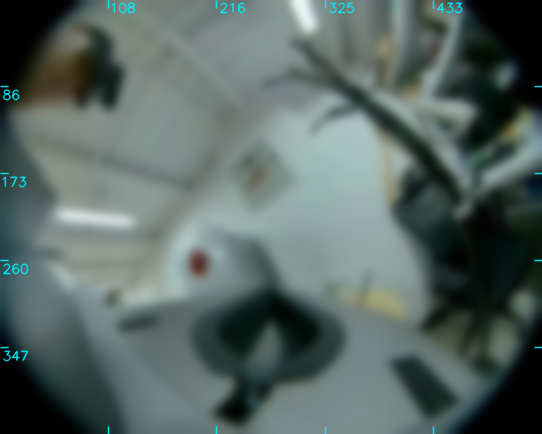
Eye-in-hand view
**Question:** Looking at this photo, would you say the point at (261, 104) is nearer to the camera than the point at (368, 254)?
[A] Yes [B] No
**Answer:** B

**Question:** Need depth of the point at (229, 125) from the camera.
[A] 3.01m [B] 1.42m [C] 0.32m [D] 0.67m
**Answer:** B

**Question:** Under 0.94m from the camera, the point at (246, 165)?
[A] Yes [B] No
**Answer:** B

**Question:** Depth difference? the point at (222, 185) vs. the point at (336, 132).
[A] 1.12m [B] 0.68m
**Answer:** B

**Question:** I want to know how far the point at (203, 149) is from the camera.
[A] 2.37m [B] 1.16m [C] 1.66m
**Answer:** C

